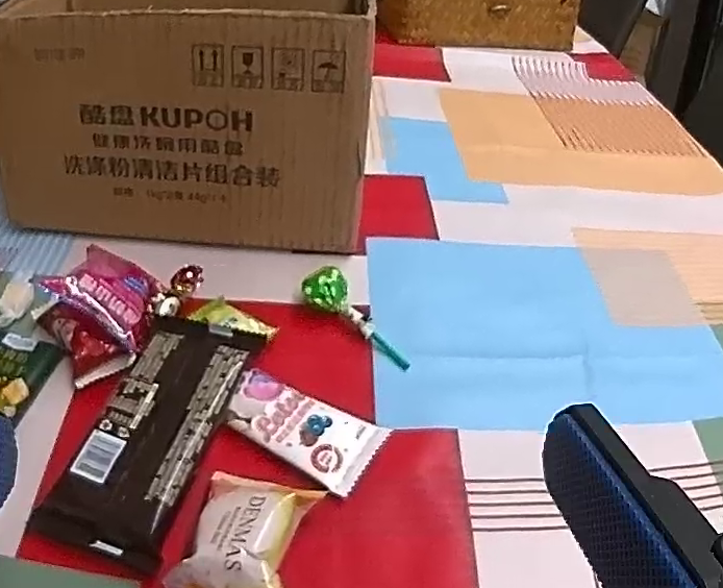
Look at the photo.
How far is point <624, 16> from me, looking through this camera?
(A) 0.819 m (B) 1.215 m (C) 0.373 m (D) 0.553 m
(A) 0.819 m
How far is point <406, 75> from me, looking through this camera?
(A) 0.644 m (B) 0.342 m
(A) 0.644 m
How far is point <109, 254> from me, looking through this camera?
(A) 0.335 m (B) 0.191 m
(A) 0.335 m
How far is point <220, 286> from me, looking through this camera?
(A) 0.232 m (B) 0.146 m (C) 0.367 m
(C) 0.367 m
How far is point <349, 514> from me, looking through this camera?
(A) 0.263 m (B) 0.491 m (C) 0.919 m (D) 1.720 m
(A) 0.263 m
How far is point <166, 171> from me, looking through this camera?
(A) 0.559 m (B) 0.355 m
(B) 0.355 m
